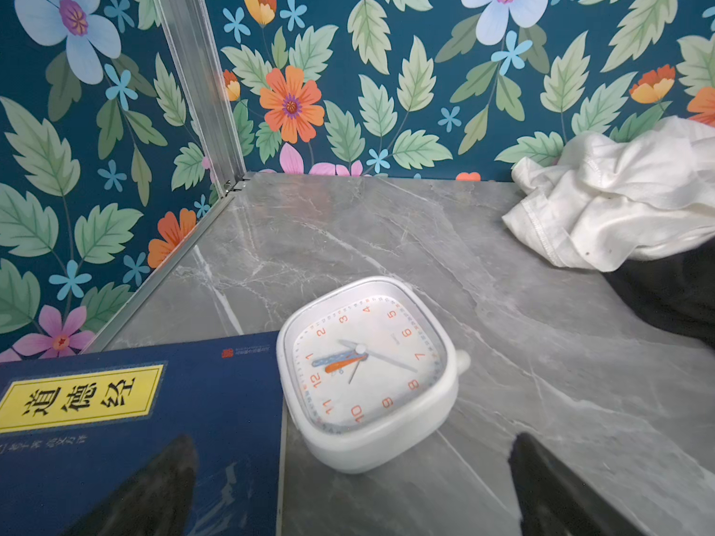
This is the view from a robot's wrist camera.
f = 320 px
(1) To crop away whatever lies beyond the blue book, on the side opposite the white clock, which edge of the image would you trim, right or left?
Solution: left
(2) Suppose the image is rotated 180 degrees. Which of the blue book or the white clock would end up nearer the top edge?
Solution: the blue book
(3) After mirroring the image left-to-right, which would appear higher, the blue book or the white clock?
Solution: the white clock
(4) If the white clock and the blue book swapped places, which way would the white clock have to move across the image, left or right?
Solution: left
